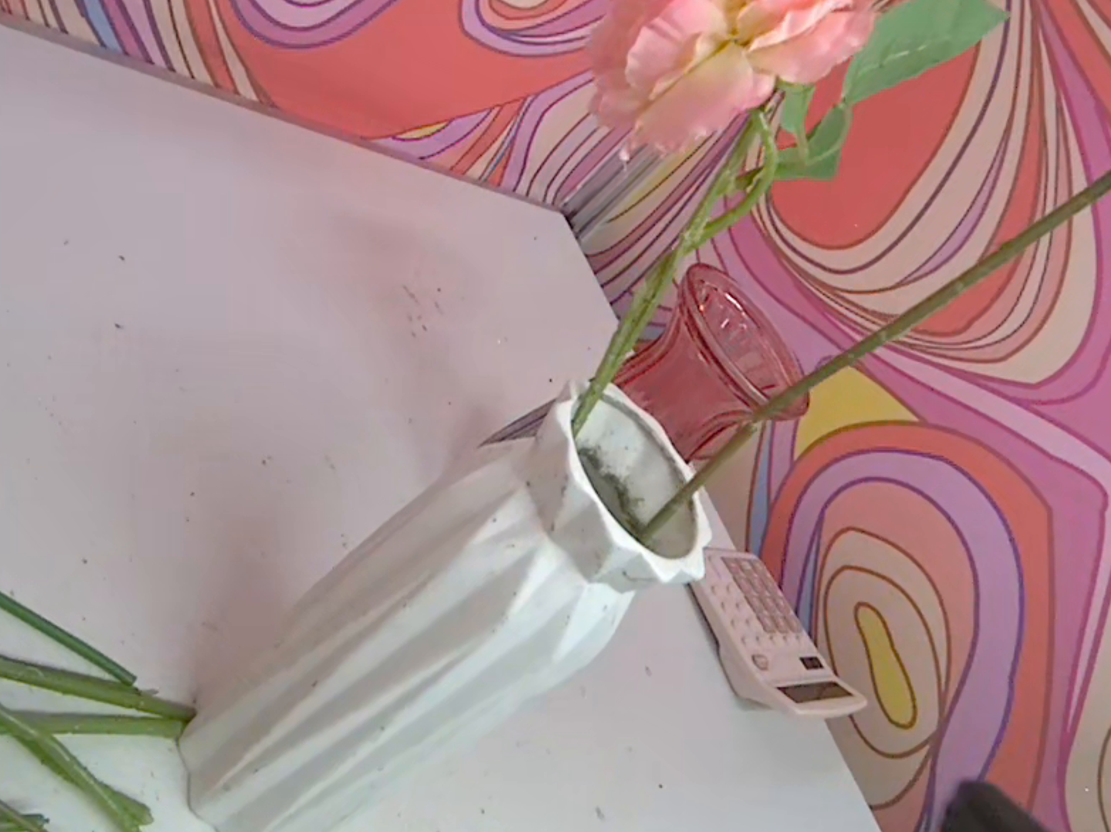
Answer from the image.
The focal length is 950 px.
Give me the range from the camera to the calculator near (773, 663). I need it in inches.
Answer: approx. 28.8 in
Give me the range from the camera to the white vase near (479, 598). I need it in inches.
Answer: approx. 12.4 in
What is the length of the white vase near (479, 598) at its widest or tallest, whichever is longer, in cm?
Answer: approx. 24.4 cm
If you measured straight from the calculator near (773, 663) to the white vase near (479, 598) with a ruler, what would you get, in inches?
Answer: approx. 19.9 in
